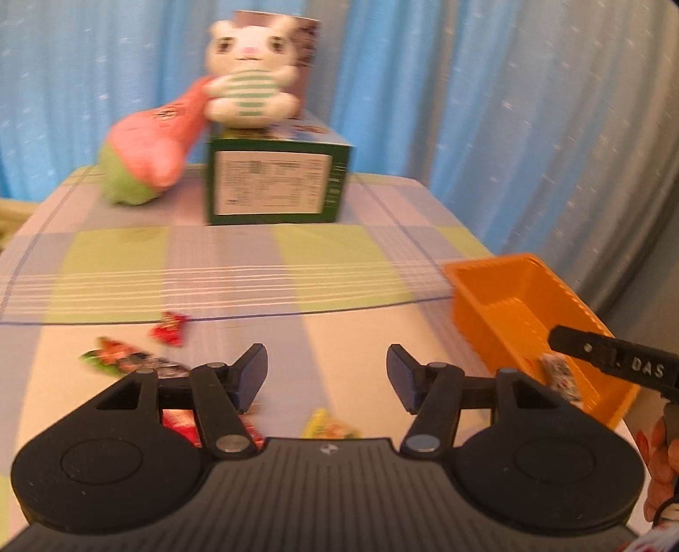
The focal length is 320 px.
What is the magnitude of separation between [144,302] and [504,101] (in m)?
0.878

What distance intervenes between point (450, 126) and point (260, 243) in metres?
0.596

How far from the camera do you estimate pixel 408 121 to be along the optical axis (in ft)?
2.343

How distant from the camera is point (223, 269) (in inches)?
14.72

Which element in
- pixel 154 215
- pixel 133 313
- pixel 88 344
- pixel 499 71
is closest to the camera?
pixel 88 344

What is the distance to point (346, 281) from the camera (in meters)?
0.407

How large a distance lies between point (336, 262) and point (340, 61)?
17.64 inches

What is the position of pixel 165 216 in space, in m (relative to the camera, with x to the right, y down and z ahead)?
(-0.257, -0.088, 0.429)

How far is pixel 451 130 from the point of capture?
0.744 metres

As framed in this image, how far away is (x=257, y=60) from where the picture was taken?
35.5 cm

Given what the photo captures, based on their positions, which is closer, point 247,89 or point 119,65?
point 247,89

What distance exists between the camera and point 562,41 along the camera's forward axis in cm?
53.3

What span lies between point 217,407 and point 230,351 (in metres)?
0.235

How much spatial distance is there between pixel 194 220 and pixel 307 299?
216 millimetres

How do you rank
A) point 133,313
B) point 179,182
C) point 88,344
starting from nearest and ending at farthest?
point 88,344 < point 133,313 < point 179,182

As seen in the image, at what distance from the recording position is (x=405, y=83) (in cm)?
66.7

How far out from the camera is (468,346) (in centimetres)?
36.5

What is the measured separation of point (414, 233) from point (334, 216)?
14.3 centimetres

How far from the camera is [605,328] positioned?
1.108 ft

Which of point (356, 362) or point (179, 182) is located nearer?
point (356, 362)

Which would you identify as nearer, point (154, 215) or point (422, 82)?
point (154, 215)

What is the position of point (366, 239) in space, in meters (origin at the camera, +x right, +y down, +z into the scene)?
(0.040, -0.055, 0.491)

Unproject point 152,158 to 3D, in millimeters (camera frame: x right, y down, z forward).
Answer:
(-263, -166, 387)
